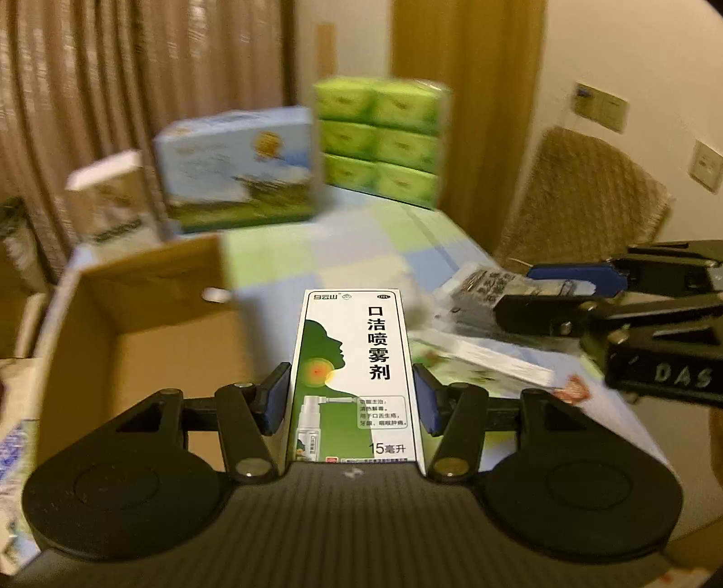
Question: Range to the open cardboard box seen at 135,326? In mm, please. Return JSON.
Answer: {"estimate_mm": 407}

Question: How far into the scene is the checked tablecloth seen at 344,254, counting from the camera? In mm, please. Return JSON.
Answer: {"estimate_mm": 568}

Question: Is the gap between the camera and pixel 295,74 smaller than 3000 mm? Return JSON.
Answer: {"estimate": true}

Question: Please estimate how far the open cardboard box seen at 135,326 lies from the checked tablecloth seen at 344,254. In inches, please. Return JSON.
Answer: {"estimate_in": 14.0}

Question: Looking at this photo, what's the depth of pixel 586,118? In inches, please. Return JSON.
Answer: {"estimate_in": 26.4}

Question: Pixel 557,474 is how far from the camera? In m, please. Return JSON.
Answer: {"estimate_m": 0.050}

